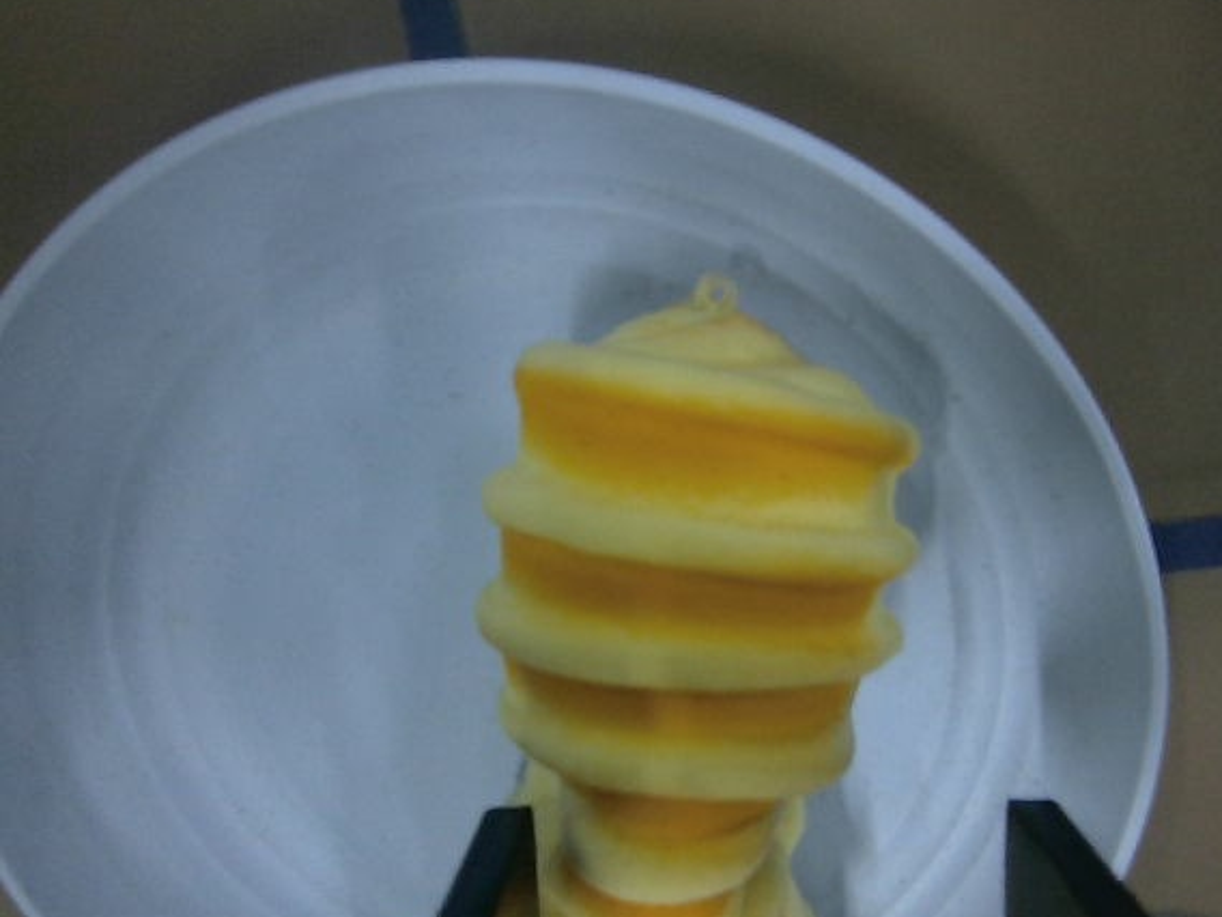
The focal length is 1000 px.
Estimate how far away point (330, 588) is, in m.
0.183
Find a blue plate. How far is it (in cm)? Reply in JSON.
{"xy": [259, 504], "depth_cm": 17.9}
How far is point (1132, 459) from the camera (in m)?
0.171
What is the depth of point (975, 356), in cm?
14.7
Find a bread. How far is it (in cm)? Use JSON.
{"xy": [689, 593], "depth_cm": 12.8}
